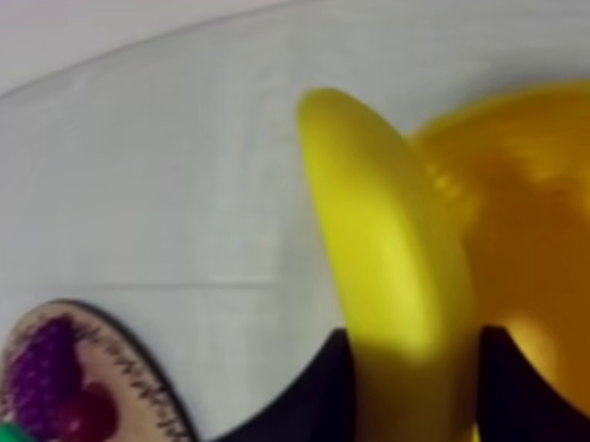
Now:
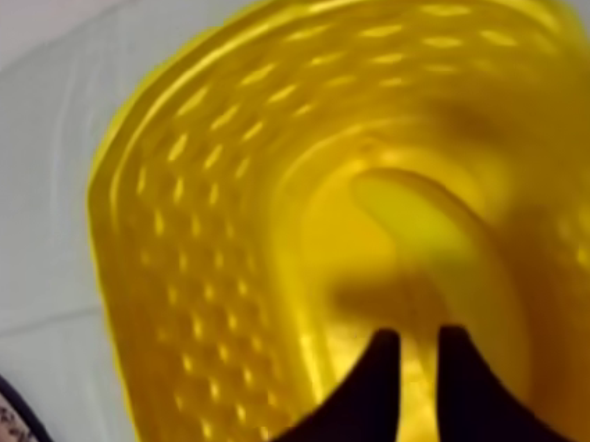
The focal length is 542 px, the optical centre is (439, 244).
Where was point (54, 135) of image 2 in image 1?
[226, 110]
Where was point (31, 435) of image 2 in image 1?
[159, 392]
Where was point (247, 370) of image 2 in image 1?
hidden
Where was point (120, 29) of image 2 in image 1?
[310, 22]
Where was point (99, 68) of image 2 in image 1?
[284, 55]
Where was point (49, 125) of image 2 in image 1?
[219, 98]
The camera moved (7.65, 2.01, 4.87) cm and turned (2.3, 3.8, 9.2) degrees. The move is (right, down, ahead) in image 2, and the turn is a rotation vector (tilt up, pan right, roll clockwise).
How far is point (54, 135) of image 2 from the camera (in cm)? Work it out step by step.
In image 1: (226, 110)
Lens distortion: too large to triangulate
Depth ≈ 29.3 cm
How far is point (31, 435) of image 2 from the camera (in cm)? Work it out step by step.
In image 1: (159, 392)
Lens distortion: too large to triangulate
Depth ≈ 27.4 cm
